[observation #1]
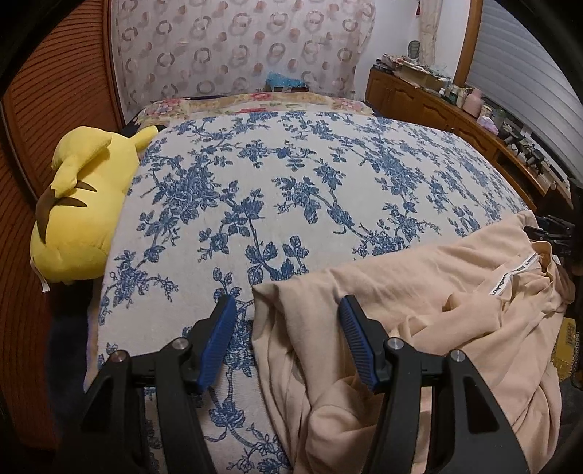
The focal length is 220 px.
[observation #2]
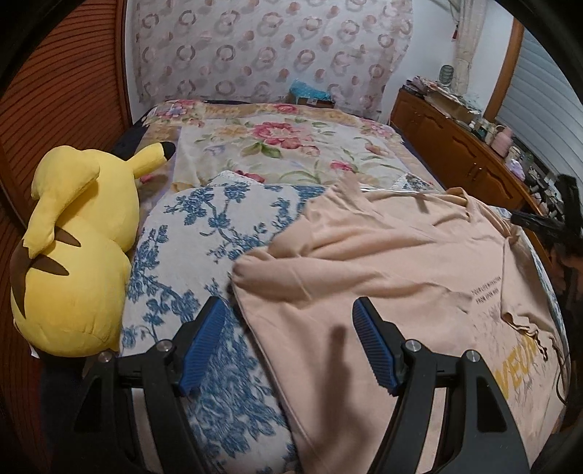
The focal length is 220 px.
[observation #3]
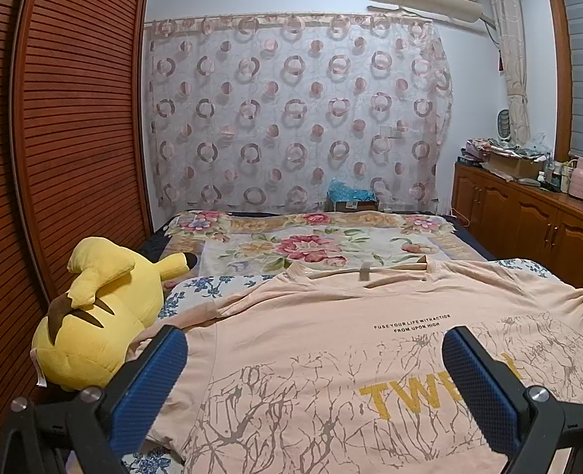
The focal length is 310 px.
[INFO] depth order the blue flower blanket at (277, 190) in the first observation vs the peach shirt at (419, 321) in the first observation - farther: the blue flower blanket
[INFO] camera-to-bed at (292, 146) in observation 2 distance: 80.8 cm
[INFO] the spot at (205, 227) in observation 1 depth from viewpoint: 15.9 cm
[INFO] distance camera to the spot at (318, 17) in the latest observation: 174.5 cm
